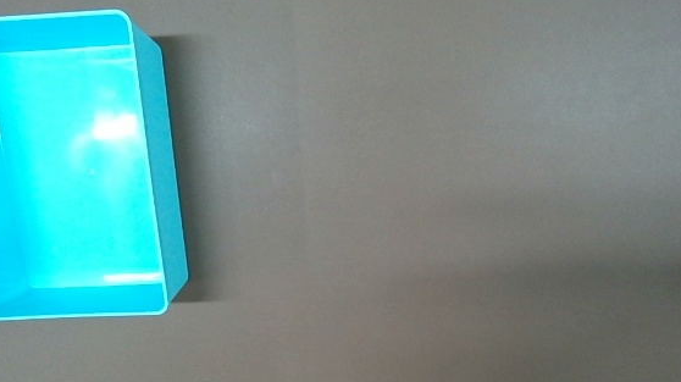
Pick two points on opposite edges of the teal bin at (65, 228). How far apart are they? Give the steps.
Real span ≈ 32.5 cm
Opposite edges: (52, 13), (71, 317)
Span in pixels = √((71 - 52)² + (317 - 13)²) = 305 px
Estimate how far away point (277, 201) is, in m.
0.604
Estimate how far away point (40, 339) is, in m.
0.652
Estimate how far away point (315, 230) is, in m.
0.611
